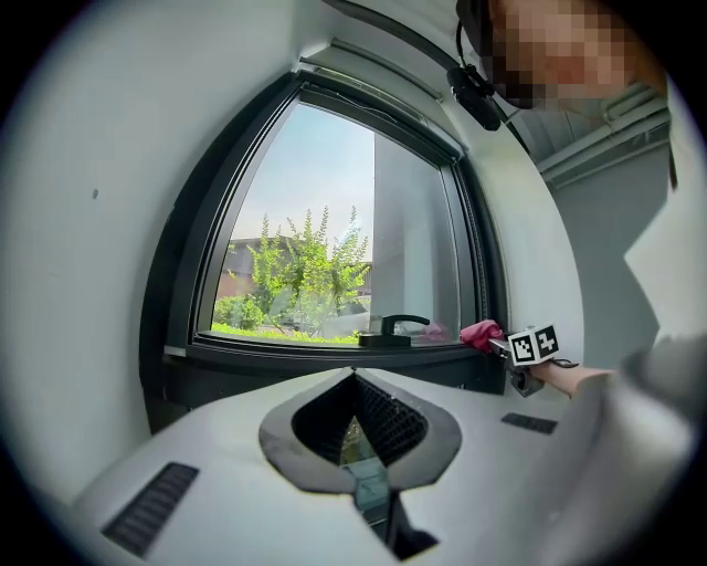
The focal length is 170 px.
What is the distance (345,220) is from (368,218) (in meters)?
0.07

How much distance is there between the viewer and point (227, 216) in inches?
8.88

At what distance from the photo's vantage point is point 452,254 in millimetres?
572

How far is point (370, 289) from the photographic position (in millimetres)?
412

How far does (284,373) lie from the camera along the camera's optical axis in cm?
19.7

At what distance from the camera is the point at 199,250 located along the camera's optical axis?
0.554 feet

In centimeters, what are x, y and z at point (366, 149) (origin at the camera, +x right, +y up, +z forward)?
(5.4, 46.9, 48.4)

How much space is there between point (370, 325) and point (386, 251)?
0.677 feet

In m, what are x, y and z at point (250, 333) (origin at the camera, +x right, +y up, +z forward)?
(-0.187, -0.091, 0.276)

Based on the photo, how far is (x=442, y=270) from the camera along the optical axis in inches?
21.77

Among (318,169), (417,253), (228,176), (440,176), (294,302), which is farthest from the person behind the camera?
(440,176)

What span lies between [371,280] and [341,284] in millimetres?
84

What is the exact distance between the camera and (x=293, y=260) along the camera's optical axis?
33.5 centimetres

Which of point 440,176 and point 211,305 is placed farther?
point 440,176

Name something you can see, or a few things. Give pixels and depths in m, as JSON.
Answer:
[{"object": "cloth", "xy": [481, 332], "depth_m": 0.380}]

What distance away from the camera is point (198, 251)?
16.8 centimetres

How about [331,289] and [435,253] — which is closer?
[331,289]

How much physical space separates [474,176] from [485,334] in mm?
610
